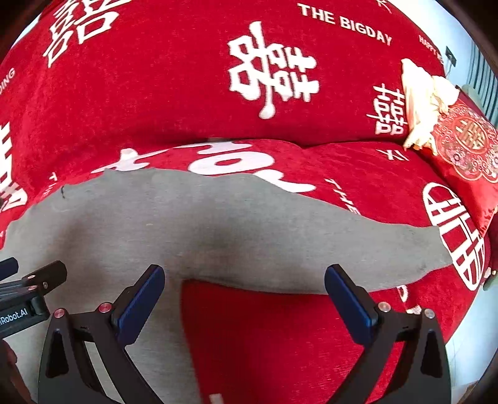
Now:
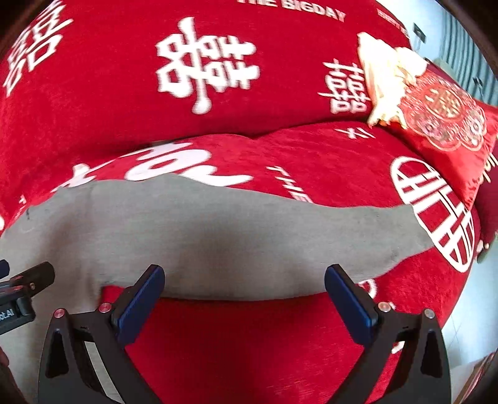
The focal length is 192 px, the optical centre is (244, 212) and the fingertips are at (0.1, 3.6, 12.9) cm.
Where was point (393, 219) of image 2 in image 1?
[423, 237]
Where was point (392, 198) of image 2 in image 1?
[423, 219]
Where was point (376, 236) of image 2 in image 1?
[411, 250]
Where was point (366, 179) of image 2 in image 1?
[403, 200]
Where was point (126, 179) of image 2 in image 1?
[190, 171]
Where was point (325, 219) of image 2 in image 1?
[372, 231]
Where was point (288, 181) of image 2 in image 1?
[342, 195]
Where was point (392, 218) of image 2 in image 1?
[423, 236]
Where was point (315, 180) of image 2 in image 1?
[363, 195]
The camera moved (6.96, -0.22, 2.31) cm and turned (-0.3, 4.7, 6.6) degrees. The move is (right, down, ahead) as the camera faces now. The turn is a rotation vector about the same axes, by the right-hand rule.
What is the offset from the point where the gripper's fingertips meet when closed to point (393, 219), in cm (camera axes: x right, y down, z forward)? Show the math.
Same point in image 1: (423, 237)
Lens distortion: too large to triangulate
Depth ≈ 19.9 cm
Right of the camera ≈ 19.9 cm
Down from the camera ≈ 1.0 cm
From the fingertips = (right, down, depth) − fingertips = (19.9, 1.0, 19.9) − (0.1, 3.6, 12.9) = (19.8, -2.6, 7.0) cm
Between the fingers? no
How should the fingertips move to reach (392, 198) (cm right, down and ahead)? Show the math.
Same point in image 1: (423, 219)
Lens distortion: too large to triangulate
Depth ≈ 22.7 cm
Right of the camera ≈ 22.5 cm
Down from the camera ≈ -2.1 cm
From the fingertips = (right, down, depth) − fingertips = (22.5, -2.1, 22.7) − (0.1, 3.6, 12.9) = (22.4, -5.7, 9.8) cm
Between the fingers? no
